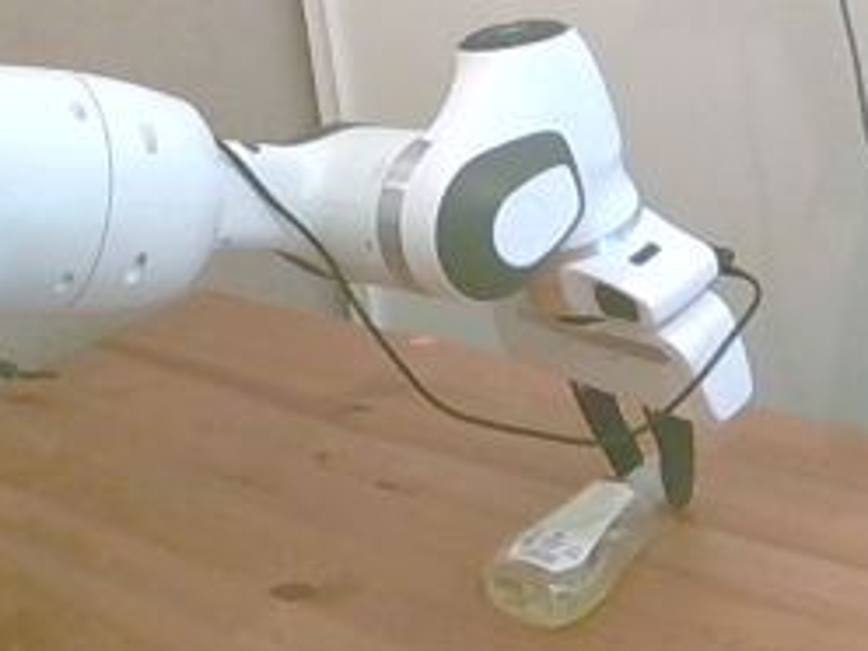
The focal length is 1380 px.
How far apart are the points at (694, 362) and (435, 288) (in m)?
0.161
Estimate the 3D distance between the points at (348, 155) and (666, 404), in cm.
24.9
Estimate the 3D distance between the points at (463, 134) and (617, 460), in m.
0.306
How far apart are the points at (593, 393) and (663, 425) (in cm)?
6.2
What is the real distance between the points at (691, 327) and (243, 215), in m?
0.267
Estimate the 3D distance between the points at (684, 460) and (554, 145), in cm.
25.7
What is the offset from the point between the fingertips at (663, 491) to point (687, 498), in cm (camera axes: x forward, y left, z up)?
-3.1, -1.0, 0.3
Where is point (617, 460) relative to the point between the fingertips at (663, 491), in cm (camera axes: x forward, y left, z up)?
0.3, 3.0, 2.1
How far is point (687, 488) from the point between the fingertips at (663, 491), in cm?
3.8
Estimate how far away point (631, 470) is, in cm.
94.5
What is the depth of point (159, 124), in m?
0.594
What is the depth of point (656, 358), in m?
0.831
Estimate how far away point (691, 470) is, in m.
0.895
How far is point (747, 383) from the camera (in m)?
0.816
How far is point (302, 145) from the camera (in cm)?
81.7
